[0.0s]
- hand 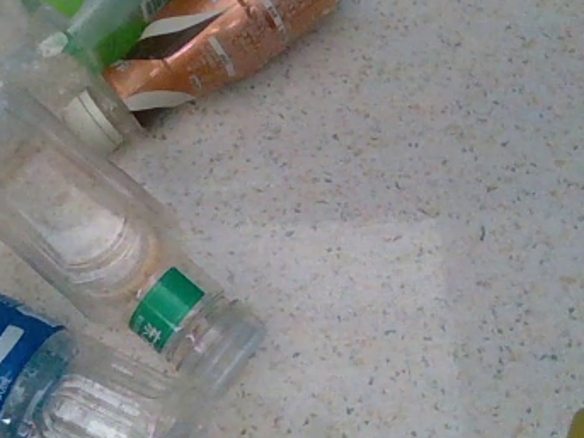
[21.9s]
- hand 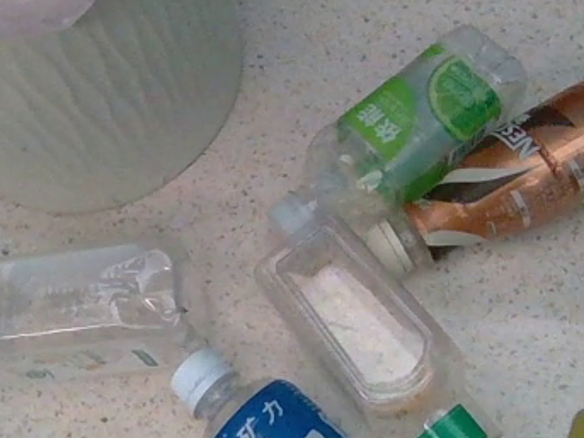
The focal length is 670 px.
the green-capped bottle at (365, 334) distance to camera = 0.33 meters.
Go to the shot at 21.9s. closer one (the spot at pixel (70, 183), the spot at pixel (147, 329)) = The spot at pixel (147, 329).
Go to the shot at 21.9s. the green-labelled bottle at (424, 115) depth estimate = 0.37 meters.
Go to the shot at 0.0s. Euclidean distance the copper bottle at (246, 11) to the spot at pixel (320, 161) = 0.09 meters.
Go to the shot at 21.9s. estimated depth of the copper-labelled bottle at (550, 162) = 0.35 meters.
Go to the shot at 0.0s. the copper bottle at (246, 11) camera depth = 0.31 meters.
